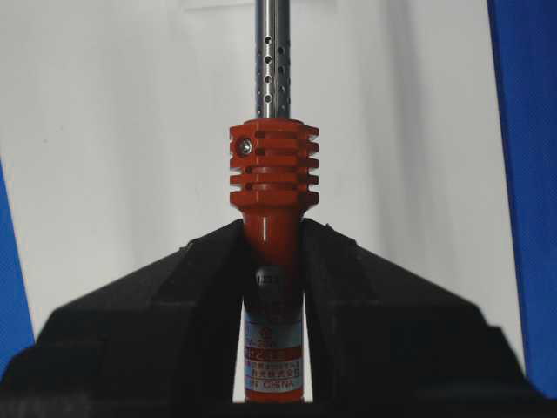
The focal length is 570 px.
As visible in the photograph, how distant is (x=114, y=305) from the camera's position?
82 mm

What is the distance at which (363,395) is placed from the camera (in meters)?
0.066

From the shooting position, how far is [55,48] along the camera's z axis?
0.826ft

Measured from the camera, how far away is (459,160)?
270 millimetres

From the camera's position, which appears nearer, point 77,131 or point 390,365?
point 390,365

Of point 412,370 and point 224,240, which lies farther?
point 224,240

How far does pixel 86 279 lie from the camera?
0.847ft

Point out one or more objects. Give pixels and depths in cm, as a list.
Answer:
- soldering iron (274,174): 14.5 cm

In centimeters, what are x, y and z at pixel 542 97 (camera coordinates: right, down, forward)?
(13.0, -5.8, 27.5)

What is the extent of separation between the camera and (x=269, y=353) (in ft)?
0.484

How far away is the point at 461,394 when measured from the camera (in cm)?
6.6

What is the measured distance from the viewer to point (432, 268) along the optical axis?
27.0 centimetres

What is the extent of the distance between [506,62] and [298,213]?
0.177 meters

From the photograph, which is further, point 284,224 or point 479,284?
point 479,284

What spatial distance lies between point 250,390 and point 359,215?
5.26 inches

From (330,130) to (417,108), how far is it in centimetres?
4.3

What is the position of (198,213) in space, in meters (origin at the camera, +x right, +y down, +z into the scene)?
(-0.035, -0.002, 0.261)

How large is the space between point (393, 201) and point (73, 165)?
0.148 m
